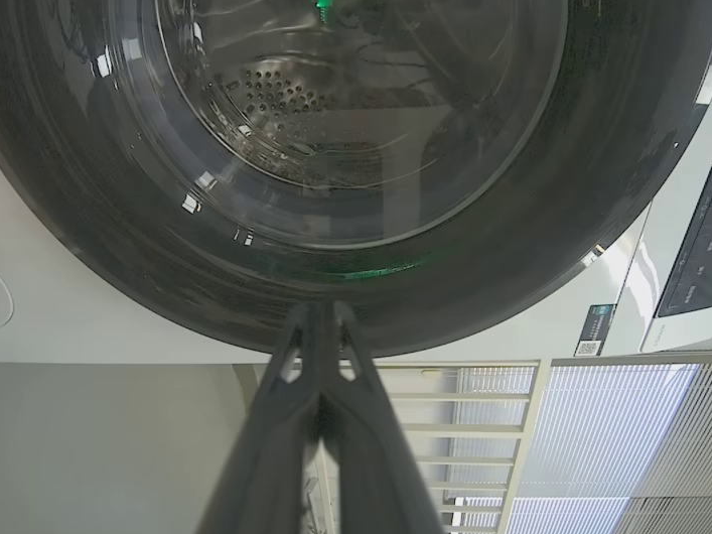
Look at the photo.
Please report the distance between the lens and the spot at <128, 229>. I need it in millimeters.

Close to 368 mm.

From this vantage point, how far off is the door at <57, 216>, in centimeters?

Maybe 35 cm.

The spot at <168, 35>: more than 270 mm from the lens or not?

yes

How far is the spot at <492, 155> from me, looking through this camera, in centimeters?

Roughly 37 cm from the viewpoint.

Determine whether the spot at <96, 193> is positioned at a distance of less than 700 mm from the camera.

yes

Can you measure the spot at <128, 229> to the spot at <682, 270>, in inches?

Approximately 18 in.

